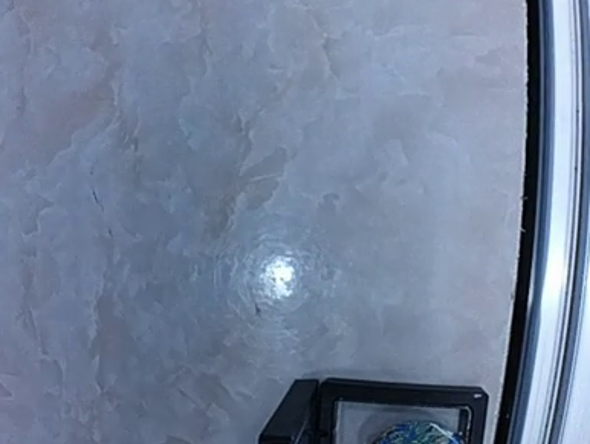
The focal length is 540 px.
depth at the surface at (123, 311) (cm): 24.5
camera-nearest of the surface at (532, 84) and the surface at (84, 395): surface at (532, 84)
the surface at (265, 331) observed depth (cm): 22.9
